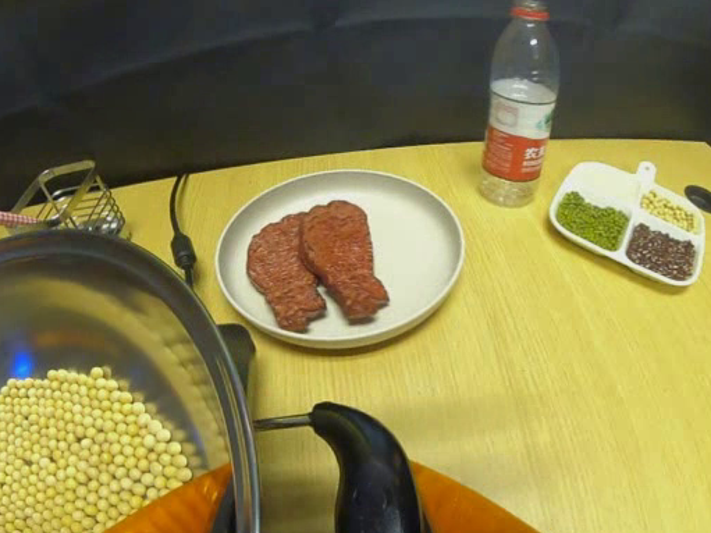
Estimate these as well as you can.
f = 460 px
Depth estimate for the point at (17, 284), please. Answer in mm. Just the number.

185

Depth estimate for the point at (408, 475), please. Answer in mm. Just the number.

112

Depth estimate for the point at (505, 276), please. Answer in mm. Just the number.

367

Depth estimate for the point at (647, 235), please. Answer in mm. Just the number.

369

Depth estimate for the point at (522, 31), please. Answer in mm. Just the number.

312

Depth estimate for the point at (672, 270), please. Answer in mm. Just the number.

329

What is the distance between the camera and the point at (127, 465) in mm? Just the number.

160

